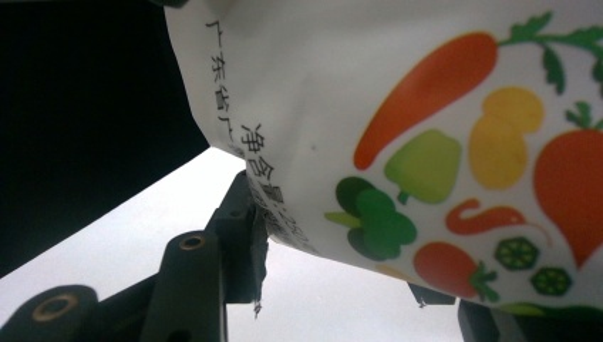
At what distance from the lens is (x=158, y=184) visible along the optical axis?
1.459 ft

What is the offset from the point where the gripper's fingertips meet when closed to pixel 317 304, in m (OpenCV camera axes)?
(0.003, 0.084, 0.097)

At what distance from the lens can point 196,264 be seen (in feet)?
0.216

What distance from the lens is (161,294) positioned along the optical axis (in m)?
0.058

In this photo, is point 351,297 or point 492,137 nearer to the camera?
point 492,137

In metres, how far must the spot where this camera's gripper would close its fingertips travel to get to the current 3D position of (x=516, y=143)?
0.072

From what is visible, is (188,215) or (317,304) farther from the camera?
(188,215)

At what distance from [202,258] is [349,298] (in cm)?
16.5

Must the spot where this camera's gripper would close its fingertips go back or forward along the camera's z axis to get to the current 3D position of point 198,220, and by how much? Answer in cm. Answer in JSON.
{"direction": "forward", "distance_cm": 22.4}

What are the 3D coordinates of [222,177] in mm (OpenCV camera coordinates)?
(-107, 9, 422)

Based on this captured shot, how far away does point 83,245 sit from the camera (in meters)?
0.335

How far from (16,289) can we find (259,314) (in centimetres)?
24.9

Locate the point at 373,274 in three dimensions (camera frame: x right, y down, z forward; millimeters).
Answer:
(52, 75, 223)

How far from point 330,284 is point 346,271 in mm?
16

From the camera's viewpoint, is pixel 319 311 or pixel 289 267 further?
pixel 289 267

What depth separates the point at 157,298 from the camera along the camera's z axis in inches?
2.23

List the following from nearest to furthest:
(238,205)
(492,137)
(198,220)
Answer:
(492,137) → (238,205) → (198,220)

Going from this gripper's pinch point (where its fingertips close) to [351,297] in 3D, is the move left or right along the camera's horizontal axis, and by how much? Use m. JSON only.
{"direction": "right", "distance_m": 0.026}

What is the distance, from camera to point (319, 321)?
0.198 metres

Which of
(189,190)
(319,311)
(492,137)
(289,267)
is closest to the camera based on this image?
(492,137)

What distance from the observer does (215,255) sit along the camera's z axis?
0.225ft

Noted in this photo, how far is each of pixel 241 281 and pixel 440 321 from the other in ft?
0.500

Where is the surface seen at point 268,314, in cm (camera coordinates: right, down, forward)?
(-2.2, 9.8, 21.0)

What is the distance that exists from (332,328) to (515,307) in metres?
0.157

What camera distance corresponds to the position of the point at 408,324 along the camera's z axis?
0.604ft

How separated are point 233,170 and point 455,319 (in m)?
0.328

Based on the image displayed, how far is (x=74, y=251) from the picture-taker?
1.071 feet
